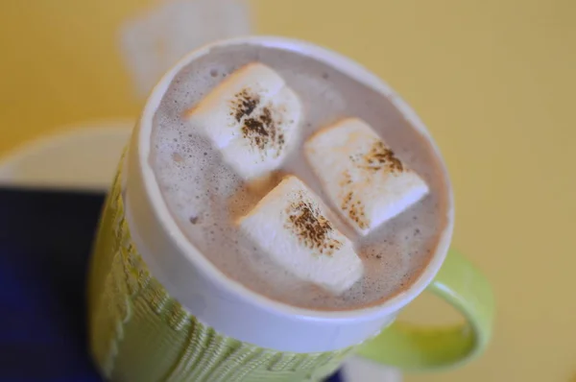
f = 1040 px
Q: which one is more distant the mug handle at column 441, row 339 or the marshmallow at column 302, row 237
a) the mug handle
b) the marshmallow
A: a)
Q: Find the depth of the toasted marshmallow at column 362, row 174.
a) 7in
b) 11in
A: b)
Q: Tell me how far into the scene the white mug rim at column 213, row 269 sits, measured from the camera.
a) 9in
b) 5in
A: a)
